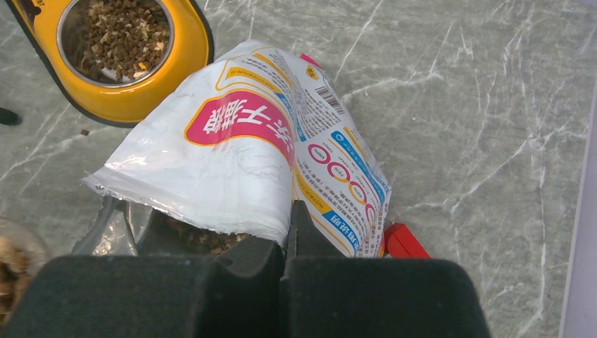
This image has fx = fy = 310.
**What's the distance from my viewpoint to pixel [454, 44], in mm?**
459 mm

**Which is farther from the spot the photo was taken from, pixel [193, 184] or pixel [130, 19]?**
pixel [130, 19]

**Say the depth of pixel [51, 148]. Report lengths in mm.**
398 mm

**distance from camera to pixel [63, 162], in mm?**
397 mm

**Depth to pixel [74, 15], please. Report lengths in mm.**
381 mm

